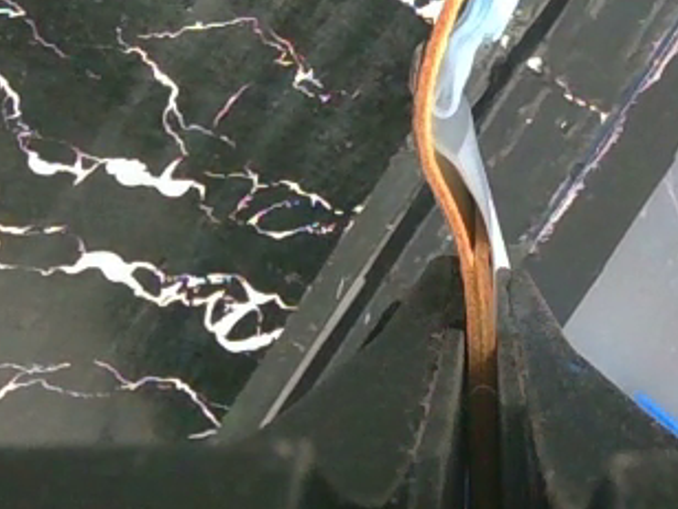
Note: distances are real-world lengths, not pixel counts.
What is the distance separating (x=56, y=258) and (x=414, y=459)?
0.26 m

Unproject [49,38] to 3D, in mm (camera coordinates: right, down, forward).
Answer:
(-80, -61, 280)

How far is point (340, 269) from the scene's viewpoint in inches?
14.94

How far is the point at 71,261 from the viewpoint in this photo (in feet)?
1.05

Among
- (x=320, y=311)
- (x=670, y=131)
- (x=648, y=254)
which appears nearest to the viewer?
(x=320, y=311)

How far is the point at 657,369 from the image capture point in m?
0.54

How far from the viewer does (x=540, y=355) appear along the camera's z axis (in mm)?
100

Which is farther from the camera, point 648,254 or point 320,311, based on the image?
point 648,254

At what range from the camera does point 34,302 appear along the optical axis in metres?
0.32

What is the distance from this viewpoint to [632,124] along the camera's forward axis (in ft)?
1.37

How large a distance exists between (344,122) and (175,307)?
0.288 feet

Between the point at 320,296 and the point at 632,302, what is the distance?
19.6cm

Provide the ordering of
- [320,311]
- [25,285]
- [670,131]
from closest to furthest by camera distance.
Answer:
[25,285] → [320,311] → [670,131]

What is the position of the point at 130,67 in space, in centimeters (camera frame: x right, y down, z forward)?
(-6.1, -5.7, 29.5)

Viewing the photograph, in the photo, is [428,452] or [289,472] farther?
[428,452]

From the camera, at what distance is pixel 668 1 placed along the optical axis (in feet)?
1.28

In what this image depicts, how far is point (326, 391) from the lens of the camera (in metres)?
0.10

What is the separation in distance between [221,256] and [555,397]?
267mm

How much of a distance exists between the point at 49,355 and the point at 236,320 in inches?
2.57

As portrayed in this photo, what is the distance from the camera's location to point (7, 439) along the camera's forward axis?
346 millimetres

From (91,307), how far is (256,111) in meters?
0.09

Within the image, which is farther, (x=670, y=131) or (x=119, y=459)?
(x=670, y=131)

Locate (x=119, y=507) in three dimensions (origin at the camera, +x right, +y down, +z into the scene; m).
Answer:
(-0.007, 0.009, 0.035)
